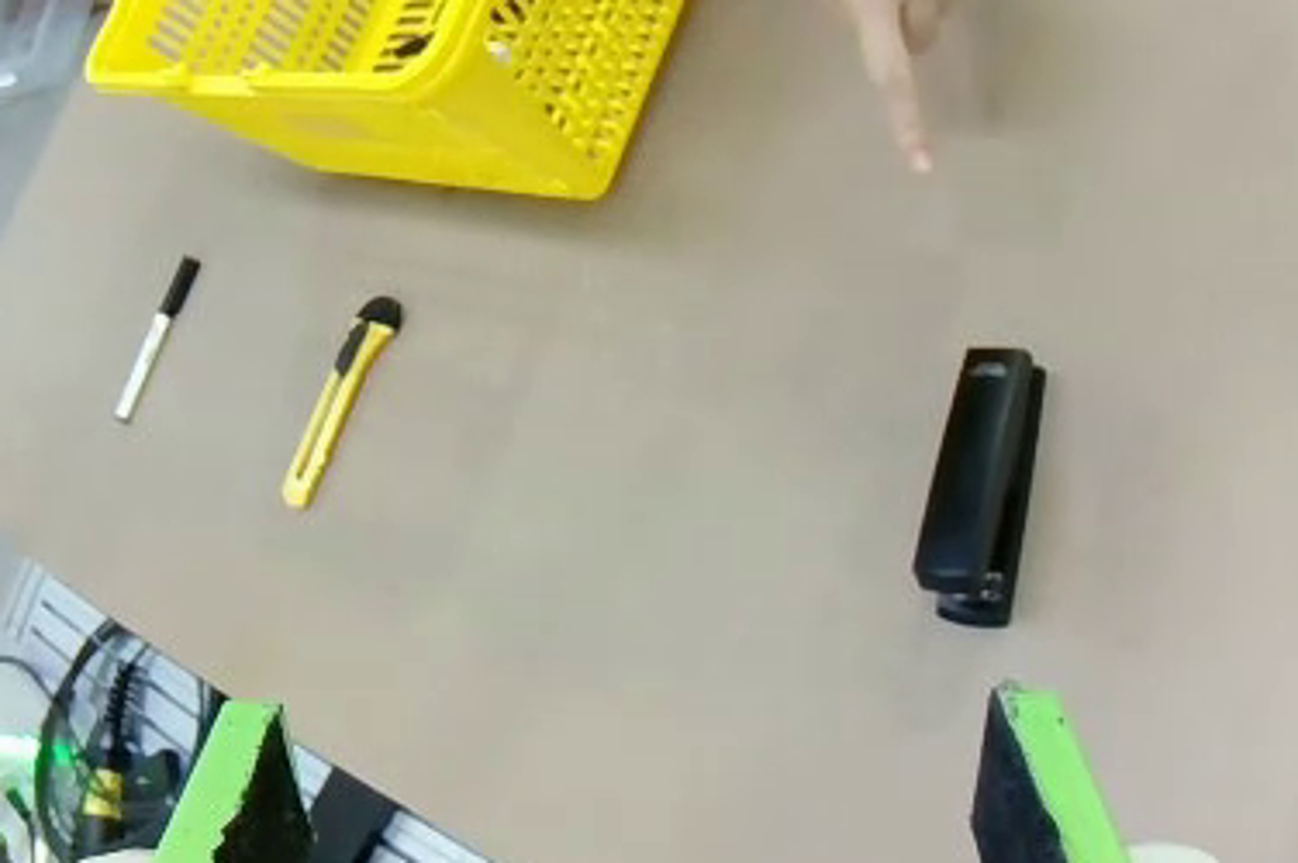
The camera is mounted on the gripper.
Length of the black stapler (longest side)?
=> About 12.0 centimeters
